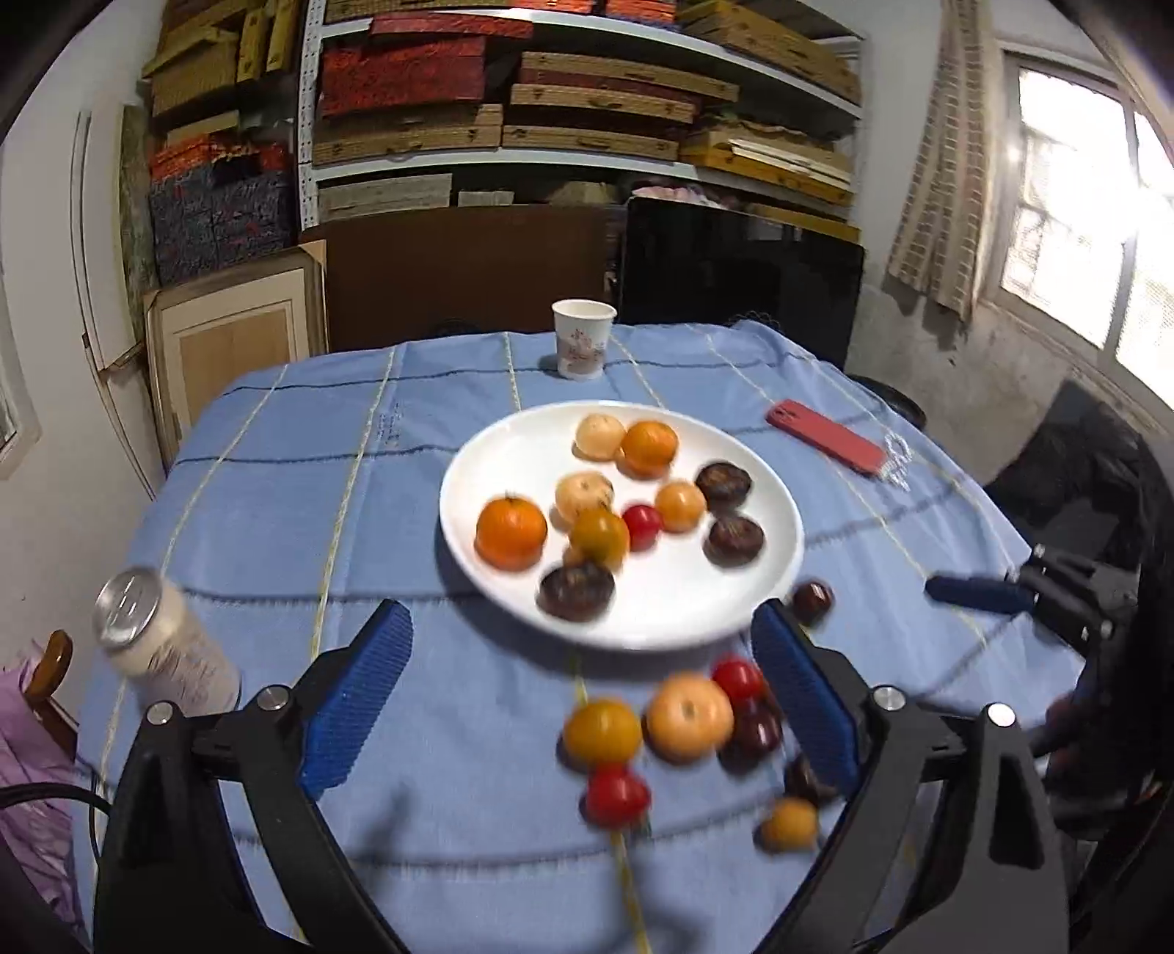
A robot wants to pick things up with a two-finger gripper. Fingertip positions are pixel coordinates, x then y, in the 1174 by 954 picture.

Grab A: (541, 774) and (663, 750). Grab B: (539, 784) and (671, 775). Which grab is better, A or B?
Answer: B

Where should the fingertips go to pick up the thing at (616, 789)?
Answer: [[603, 696], [611, 848]]

